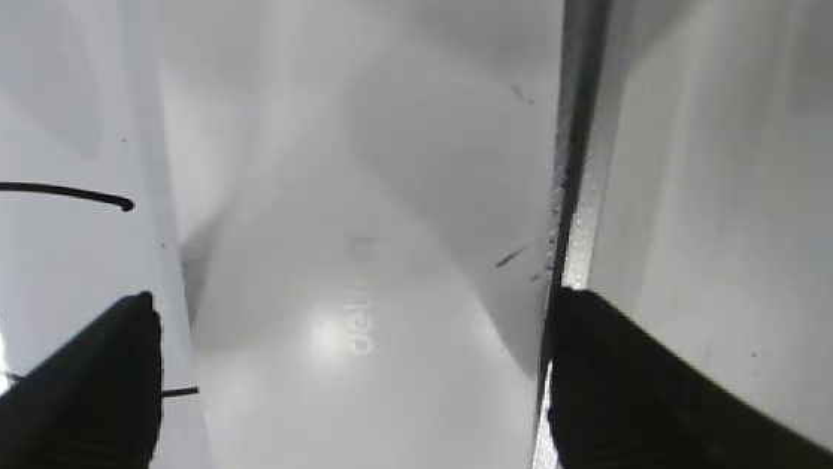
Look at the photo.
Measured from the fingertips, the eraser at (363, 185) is three centimetres away.
